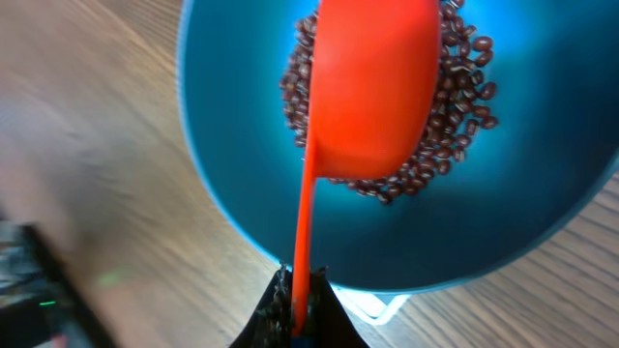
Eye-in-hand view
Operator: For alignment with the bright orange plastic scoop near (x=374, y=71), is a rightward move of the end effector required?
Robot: Yes.
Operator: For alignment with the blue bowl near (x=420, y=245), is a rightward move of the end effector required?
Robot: Yes.
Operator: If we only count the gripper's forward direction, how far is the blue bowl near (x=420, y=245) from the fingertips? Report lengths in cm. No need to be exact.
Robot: 3 cm.
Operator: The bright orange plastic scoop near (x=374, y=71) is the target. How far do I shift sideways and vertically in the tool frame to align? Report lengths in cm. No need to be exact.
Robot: Right by 2 cm / up by 6 cm.
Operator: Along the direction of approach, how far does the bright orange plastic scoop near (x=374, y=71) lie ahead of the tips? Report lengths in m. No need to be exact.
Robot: 0.02 m.
